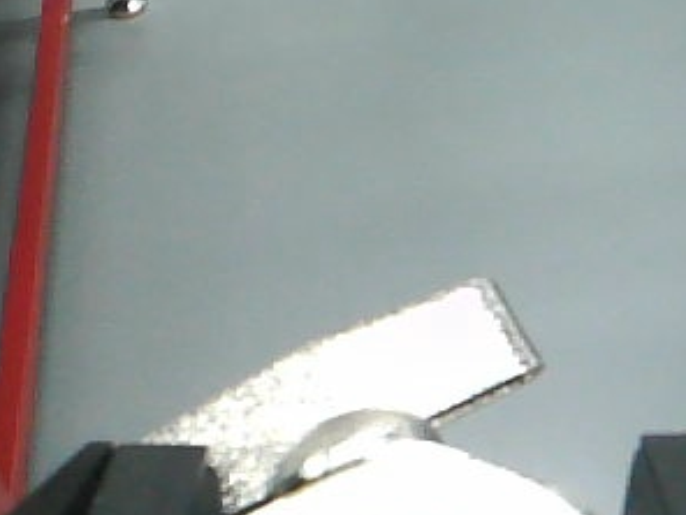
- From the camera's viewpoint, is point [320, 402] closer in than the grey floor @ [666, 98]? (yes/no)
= Yes.
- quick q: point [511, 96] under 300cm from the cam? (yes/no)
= Yes.
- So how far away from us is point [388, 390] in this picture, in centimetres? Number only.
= 29.3
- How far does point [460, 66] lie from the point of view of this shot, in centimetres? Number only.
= 191.5
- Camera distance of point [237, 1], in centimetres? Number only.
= 210.7
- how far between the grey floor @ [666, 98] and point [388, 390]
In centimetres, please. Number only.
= 162.3
